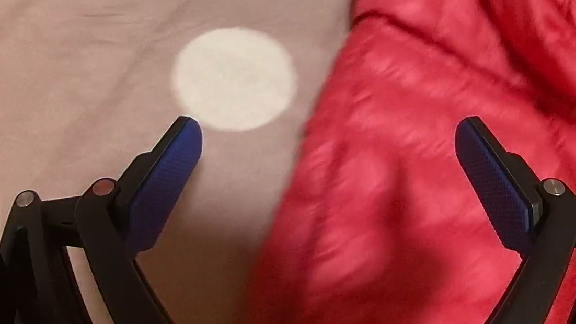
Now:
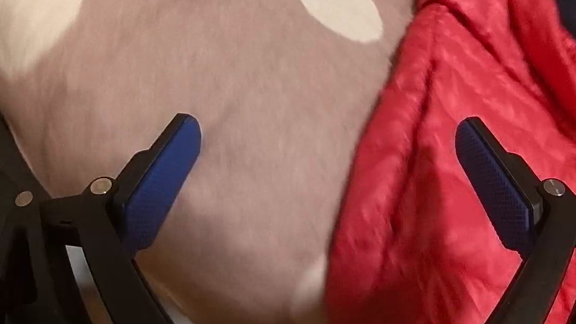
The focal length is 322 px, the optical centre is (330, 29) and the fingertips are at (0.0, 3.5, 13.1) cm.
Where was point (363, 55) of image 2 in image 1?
[258, 146]
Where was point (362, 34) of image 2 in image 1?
[261, 112]
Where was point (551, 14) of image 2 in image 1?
out of view
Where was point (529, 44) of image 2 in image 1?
[505, 24]
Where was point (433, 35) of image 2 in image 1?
[358, 81]
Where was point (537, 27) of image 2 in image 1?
[511, 4]
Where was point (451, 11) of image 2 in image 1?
[391, 22]
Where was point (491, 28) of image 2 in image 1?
[449, 26]
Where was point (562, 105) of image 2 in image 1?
[553, 88]
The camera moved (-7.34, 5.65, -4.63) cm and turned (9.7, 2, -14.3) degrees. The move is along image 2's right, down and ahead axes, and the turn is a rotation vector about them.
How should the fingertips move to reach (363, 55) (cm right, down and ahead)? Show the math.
In image 1: (258, 146)
Lens distortion: small
Corrected for the turn = (258, 146) rotated by (-9.7, -2, 14.3) degrees = (204, 188)
Shift in x = 204 - 363 = -159 px
Pixels from centre = 204 - 330 = -126 px
Depth = (focal length * move right - pixels from centre * move ahead) / shift = (322 * (-7.34) - (-126) * (-4.63)) / (-159) = (-2363.48 - 583.38) / (-159) = -2946.86 / (-159) = 18.5 cm
Right of the camera = (x - centre x) * depth / focal length = (363 - 330) * 18.5 / 322 = 1.9 cm
Down from the camera = (y - centre y) * depth / focal length = (55 - 29) * 18.5 / 322 = 1.5 cm
Offset = (right, down, depth) - fingertips = (1.9, 1.5, 18.5) - (0.0, 3.5, 13.1) = (1.9, -2.0, 5.4) cm
Between the fingers? no
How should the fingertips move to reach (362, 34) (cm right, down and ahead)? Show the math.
In image 1: (261, 112)
Lens distortion: small
Corrected for the turn = (261, 112) rotated by (-9.7, -2, 14.3) degrees = (218, 151)
Shift in x = 218 - 362 = -144 px
Pixels from centre = 218 - 330 = -112 px
Depth = (focal length * move right - pixels from centre * move ahead) / shift = (322 * (-7.34) - (-112) * (-4.63)) / (-144) = (-2363.48 - 518.56) / (-144) = -2882.04 / (-144) = 20.0 cm
Right of the camera = (x - centre x) * depth / focal length = (362 - 330) * 20.0 / 322 = 2.0 cm
Down from the camera = (y - centre y) * depth / focal length = (34 - 29) * 20.0 / 322 = 0.3 cm
Offset = (right, down, depth) - fingertips = (2.0, 0.3, 20.0) - (0.0, 3.5, 13.1) = (2.0, -3.2, 6.9) cm
Between the fingers? no
